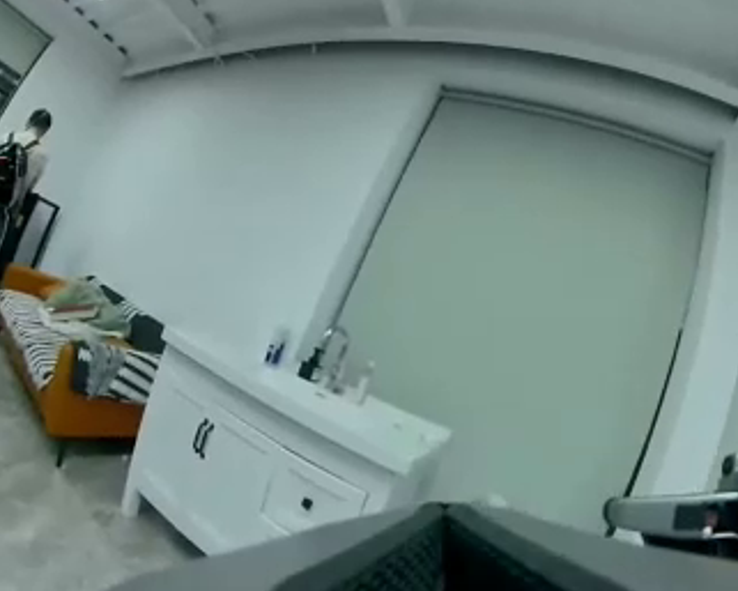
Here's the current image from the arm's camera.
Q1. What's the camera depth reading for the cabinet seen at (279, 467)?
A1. 0.955 m

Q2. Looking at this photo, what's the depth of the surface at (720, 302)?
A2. 0.952 m

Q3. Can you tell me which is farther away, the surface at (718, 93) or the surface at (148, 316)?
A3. the surface at (148, 316)

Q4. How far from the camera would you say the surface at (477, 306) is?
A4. 1.530 m

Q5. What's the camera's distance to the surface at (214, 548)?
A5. 0.969 m

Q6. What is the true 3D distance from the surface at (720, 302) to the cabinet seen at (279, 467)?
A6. 1.745 m

